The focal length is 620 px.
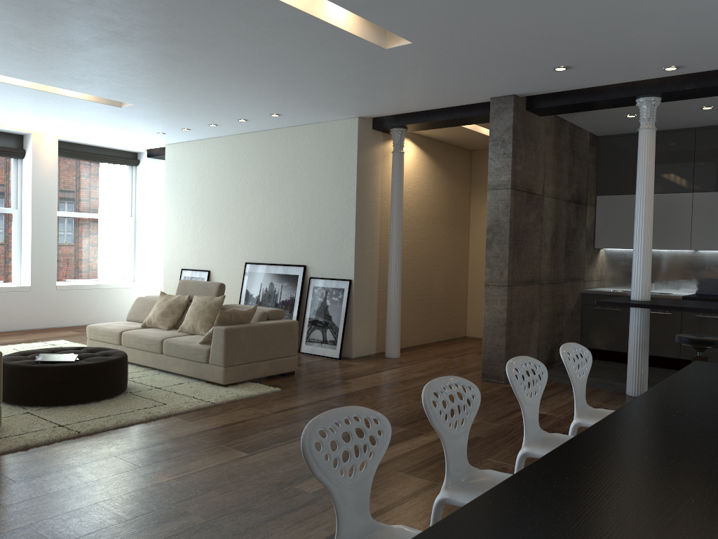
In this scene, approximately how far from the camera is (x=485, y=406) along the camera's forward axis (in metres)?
5.51

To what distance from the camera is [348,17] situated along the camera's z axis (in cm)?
469

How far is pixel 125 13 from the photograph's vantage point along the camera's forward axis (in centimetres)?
444

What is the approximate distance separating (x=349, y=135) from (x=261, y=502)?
17.5 feet

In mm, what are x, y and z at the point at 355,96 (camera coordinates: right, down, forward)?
(-41, -1851, 6657)

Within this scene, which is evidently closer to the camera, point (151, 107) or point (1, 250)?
point (151, 107)

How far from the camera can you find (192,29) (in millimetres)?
4735

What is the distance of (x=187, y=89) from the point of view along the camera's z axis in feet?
21.5

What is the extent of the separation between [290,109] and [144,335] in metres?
3.08

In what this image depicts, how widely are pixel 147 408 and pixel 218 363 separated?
958 mm

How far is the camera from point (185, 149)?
32.2ft

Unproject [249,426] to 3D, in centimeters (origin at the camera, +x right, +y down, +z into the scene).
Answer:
(-83, 119, 471)

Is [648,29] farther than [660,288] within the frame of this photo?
No

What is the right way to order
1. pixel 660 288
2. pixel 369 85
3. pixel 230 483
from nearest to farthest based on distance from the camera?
pixel 230 483 < pixel 369 85 < pixel 660 288

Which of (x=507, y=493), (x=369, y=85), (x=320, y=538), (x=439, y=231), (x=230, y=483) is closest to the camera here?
(x=507, y=493)

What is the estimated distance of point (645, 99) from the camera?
19.6 feet

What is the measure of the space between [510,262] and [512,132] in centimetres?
134

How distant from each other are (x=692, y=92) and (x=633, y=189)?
2.57m

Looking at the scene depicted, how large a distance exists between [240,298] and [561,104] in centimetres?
498

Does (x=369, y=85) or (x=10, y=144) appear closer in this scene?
(x=369, y=85)

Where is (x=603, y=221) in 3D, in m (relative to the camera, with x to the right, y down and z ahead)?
(3.32, -0.65, 8.46)

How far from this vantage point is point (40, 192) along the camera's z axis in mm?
9571

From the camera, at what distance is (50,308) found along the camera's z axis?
9.77 metres
